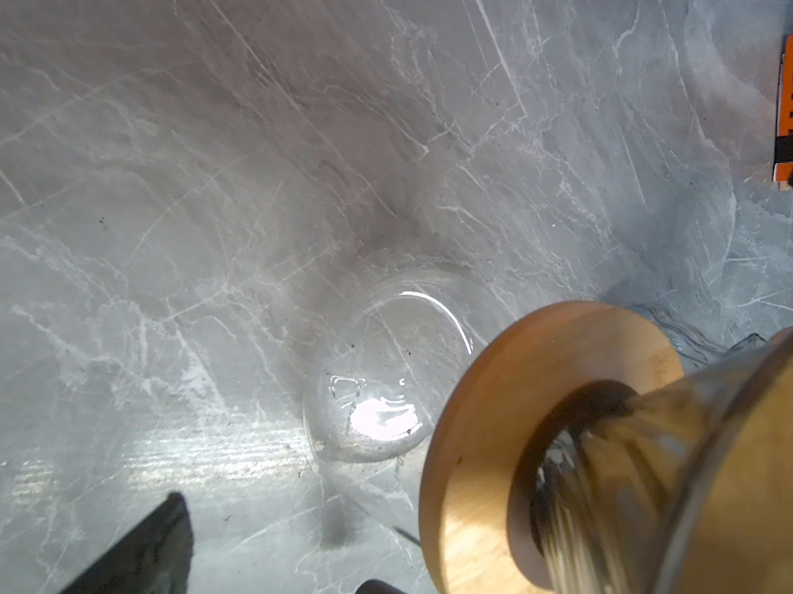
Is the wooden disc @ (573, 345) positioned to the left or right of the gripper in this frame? In this image, the wooden disc @ (573, 345) sits on the gripper's right.
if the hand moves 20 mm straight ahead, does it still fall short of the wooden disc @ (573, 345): yes
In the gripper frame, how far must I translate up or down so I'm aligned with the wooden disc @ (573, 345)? The up/down offset of the wooden disc @ (573, 345) from the tool axis, in the gripper's frame, is 18 mm up.
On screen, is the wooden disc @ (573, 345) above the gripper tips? Yes.
